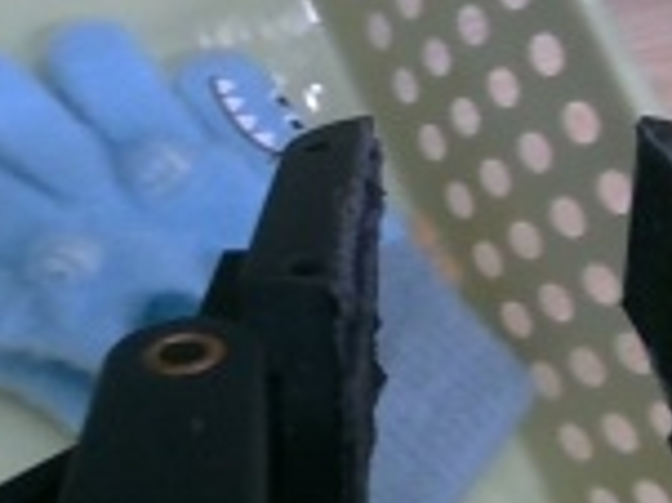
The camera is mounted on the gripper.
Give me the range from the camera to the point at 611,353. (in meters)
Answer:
0.200
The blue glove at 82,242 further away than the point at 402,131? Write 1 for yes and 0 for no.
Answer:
0
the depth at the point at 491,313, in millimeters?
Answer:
229
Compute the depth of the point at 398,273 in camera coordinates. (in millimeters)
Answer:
210
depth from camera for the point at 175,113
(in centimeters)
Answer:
21.1
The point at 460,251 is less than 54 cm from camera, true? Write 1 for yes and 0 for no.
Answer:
1
